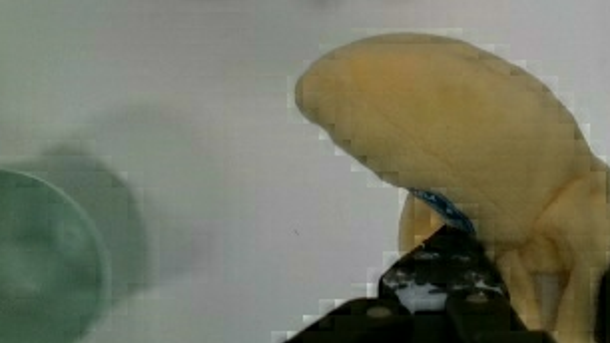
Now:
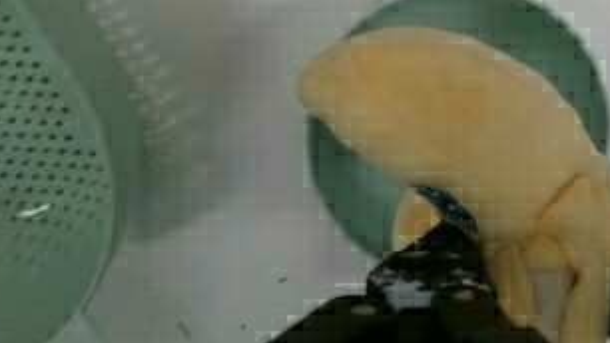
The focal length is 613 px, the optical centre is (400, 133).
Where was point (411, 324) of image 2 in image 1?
on the gripper
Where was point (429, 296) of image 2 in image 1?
on the gripper
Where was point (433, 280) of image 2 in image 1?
on the gripper
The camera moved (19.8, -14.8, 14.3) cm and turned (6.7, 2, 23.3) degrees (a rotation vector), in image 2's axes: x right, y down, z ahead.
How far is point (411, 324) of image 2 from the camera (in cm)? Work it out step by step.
In image 1: it moves with the camera, so can't triangulate
Depth ~ 11.0 cm
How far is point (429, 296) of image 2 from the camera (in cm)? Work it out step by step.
In image 1: it moves with the camera, so can't triangulate
Depth ~ 11.5 cm
